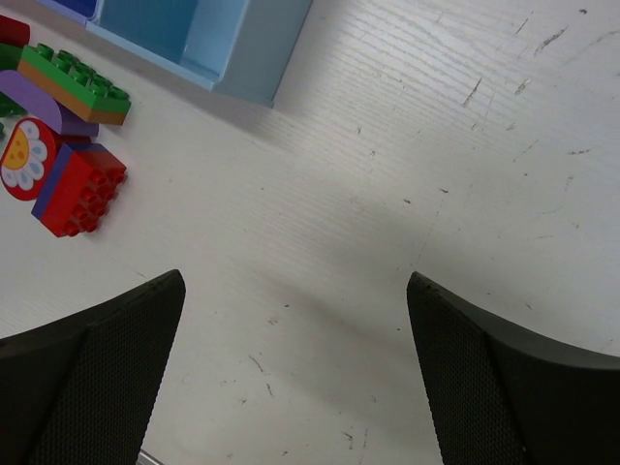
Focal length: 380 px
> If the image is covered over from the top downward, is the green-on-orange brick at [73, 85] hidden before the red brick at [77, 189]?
yes
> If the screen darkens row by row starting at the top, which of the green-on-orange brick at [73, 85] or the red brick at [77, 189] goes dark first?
the green-on-orange brick
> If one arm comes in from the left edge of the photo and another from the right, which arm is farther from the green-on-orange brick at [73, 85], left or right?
right
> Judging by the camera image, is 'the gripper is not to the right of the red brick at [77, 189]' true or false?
false
